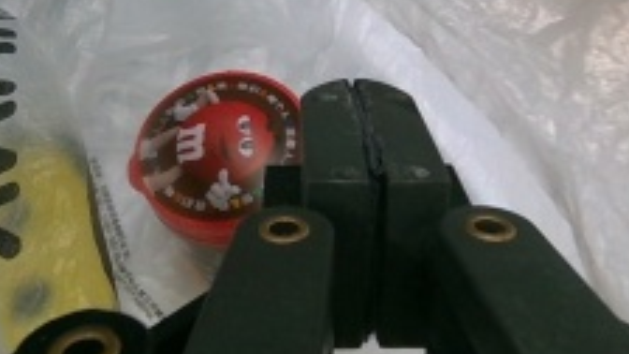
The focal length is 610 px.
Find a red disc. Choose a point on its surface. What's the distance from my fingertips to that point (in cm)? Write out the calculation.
Where the fingertips would meet: pixel (363, 161), depth: about 11.2 cm
Red disc: pixel (214, 150), depth: about 21.0 cm
Forward = object depth - fingertip depth = 21.0 - 11.2 = 9.8 cm
Right of the fingertips: about -4.3 cm
Down from the fingertips: about 0.3 cm
Straight-line distance = sqrt(forward^2 + right^2 + down^2) = sqrt(9.8^2 + (-4.3)^2 + 0.3^2) = 10.7 cm
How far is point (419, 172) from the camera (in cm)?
8.2
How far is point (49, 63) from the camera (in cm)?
33.6
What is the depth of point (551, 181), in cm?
27.9
